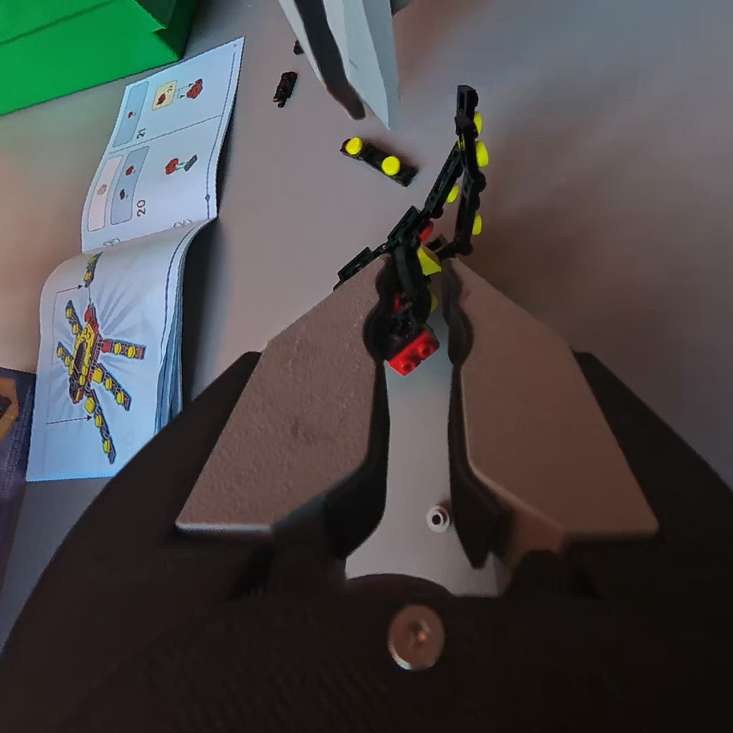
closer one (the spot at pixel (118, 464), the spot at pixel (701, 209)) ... The spot at pixel (701, 209).
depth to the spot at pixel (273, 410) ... 8.6 centimeters.
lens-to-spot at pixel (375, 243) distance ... 20.6 centimeters.
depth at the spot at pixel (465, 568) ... 16.0 centimeters.
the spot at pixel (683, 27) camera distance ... 15.9 centimeters.
